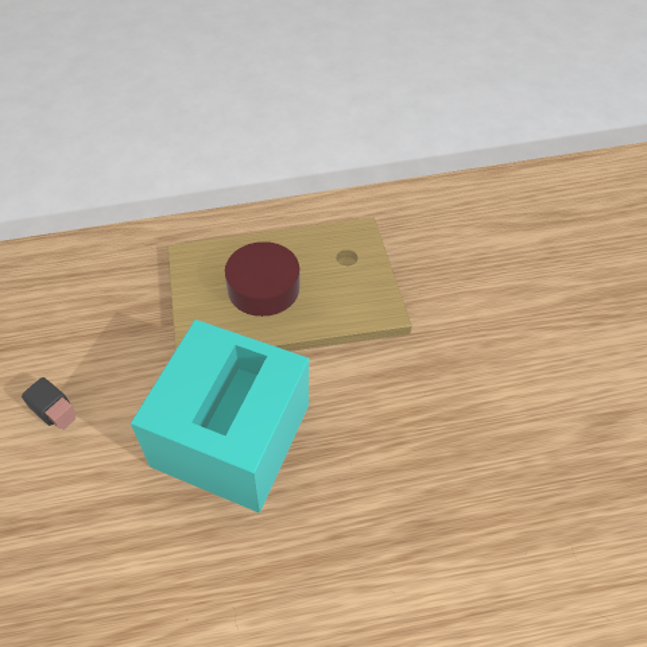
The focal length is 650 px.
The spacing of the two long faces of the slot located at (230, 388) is 0.7 inches.
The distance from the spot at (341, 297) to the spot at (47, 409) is 7.6 inches.
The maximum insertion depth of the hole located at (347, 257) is 0.3 inches.
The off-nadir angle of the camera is 36 degrees.
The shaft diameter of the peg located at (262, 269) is 1.9 inches.
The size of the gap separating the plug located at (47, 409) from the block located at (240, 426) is 2.2 inches.
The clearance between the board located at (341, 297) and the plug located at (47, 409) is 2.6 inches.
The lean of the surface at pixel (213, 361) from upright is 90 degrees.
